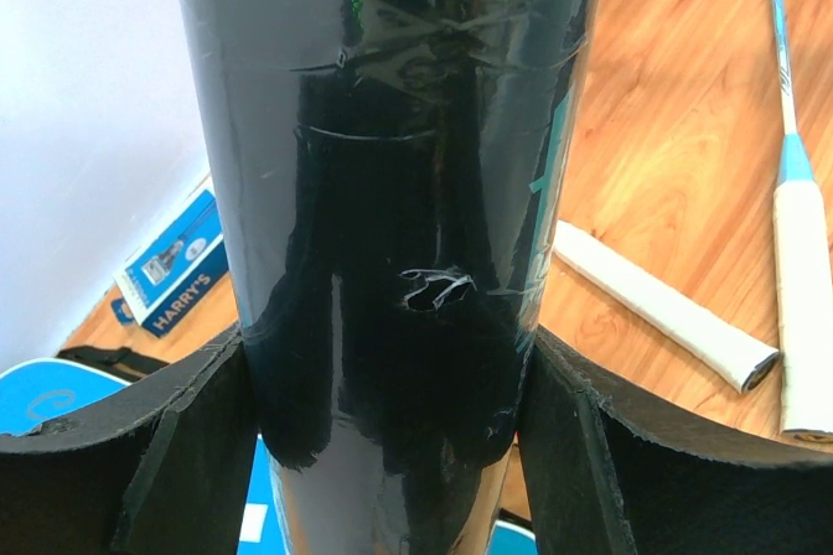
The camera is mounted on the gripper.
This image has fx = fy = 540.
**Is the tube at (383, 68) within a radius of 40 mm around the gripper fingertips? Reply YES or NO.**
NO

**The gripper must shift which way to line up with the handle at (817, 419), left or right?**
To line up with the handle at (817, 419), the gripper must shift right.

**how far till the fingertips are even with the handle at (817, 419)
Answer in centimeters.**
In the gripper's forward direction, the gap from the tips to the handle at (817, 419) measures 2.8 cm.

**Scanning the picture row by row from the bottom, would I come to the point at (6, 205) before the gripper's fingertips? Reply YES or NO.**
NO.

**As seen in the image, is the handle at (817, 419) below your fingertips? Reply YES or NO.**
YES.

